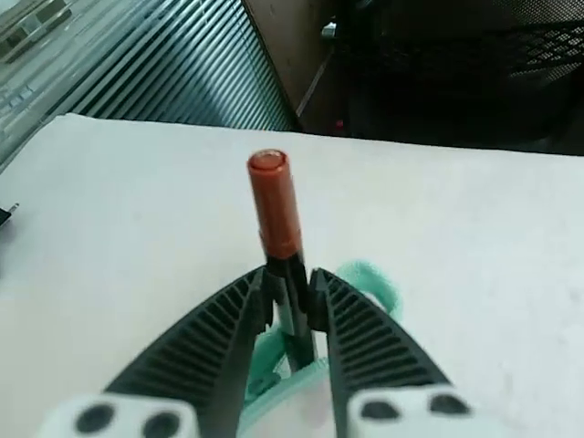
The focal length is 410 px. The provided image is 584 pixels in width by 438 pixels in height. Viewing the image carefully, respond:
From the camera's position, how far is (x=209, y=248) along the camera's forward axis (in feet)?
1.440

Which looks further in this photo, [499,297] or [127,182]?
[127,182]

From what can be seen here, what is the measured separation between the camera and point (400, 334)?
100 mm

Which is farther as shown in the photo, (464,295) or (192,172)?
(192,172)

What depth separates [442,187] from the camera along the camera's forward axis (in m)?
0.413

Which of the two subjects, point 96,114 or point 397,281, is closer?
point 397,281

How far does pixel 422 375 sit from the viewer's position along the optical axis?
0.085 m

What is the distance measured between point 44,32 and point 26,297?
42.8 cm

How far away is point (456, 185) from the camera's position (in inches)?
16.16

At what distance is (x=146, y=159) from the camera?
21.43 inches

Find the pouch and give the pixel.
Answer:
(370, 278)

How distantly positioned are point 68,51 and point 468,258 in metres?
0.680

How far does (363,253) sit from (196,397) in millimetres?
325

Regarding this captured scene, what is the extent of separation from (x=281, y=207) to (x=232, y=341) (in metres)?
0.044

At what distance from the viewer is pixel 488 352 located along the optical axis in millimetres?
319

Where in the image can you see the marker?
(276,205)

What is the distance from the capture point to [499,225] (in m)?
0.376

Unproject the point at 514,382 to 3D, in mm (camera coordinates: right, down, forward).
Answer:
(166, 125, 304)

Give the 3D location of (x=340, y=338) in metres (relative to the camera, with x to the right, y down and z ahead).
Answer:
(0.013, 0.031, 0.101)
